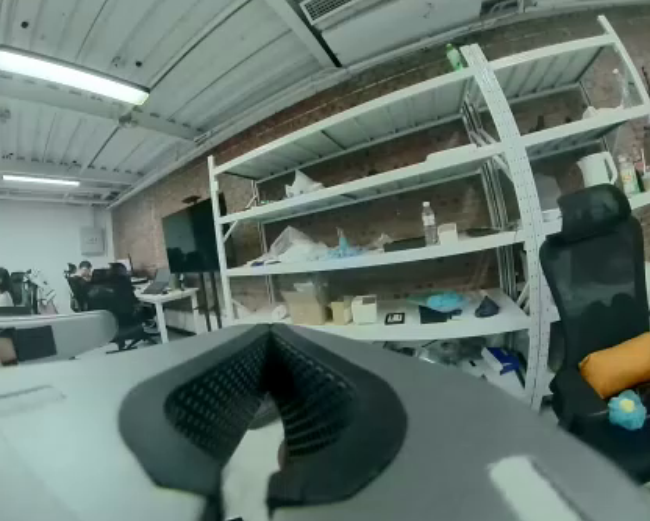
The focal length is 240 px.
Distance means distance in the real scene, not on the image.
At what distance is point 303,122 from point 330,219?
0.919m

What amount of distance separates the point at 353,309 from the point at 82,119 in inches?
130.34

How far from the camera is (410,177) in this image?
3.723 ft

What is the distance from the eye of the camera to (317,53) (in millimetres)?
1431

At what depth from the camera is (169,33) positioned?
3.088 feet

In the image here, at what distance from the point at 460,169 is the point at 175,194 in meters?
3.278

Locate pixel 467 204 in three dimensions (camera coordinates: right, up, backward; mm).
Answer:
(994, 342, -1532)

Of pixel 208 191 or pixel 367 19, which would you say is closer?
pixel 367 19

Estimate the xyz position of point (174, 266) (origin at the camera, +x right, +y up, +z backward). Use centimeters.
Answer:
(-167.3, -13.2, -233.0)

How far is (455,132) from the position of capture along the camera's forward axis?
1445 millimetres

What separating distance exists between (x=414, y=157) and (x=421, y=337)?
3.890 feet

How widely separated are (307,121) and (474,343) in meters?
2.136

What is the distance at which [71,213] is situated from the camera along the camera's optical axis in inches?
129.16

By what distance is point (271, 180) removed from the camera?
6.909ft

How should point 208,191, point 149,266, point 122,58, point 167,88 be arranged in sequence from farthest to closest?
1. point 149,266
2. point 208,191
3. point 167,88
4. point 122,58

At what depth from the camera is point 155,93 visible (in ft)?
4.961

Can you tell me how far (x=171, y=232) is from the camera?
2.267 metres

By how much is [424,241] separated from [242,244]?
1813 millimetres

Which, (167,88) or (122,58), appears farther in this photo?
(167,88)

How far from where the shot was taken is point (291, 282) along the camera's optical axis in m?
2.226

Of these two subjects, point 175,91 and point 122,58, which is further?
point 175,91

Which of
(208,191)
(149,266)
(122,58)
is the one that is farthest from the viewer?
(149,266)

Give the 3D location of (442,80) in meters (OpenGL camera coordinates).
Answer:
(0.630, 0.830, -0.927)
